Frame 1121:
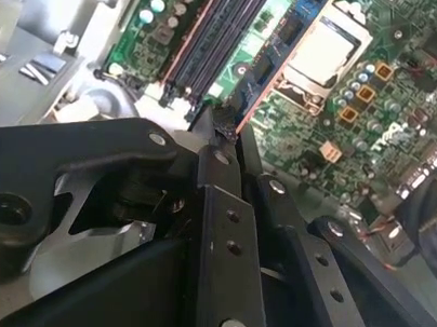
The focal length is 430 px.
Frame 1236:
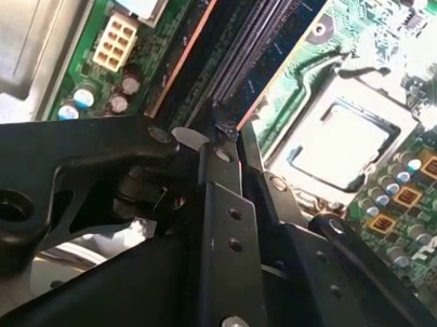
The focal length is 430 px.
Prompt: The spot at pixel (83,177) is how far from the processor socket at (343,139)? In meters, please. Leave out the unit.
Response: 0.128

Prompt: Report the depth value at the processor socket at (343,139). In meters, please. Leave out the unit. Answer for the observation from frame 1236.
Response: 0.188

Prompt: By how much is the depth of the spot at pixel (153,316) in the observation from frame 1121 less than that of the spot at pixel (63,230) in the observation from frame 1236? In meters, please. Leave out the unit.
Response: 0.027

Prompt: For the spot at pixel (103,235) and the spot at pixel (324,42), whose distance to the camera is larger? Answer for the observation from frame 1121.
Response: spot at pixel (324,42)

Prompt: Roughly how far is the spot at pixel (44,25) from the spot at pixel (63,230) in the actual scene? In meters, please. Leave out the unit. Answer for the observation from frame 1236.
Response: 0.113

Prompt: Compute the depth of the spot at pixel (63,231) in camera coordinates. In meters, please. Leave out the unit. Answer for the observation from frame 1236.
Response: 0.096

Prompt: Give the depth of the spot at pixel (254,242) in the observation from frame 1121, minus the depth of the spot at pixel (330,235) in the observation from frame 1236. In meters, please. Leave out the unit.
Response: -0.028

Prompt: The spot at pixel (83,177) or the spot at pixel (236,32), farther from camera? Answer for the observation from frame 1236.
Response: spot at pixel (236,32)

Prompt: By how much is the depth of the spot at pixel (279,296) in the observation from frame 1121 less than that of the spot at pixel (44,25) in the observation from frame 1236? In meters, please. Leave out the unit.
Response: 0.087

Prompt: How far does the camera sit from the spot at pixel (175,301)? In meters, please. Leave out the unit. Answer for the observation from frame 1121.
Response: 0.074

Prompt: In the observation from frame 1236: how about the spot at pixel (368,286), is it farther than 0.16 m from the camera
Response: No

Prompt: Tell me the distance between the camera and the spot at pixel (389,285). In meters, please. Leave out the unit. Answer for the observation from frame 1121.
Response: 0.103

